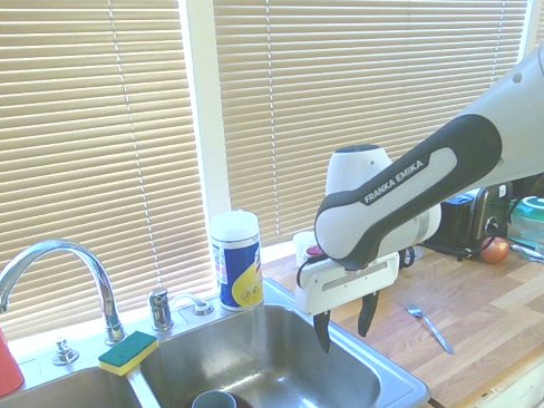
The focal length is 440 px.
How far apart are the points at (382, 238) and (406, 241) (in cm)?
7.1
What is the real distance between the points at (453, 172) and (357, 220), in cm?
12.4
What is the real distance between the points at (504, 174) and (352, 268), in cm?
20.4
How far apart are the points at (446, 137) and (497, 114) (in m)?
0.046
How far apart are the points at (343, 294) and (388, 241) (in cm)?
20.1
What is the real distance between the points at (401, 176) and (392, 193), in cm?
2.1
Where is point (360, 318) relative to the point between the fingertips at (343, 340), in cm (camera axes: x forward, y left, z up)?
0.9, -3.2, 3.8
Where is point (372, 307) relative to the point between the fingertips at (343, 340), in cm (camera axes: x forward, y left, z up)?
-1.0, -5.0, 6.2
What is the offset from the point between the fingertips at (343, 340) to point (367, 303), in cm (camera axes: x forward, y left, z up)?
-1.7, -3.8, 6.9
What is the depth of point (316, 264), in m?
0.679
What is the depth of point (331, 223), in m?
0.535
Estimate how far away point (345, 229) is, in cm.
52.2
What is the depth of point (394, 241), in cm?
54.3
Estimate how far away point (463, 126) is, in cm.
40.5
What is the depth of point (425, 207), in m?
0.452
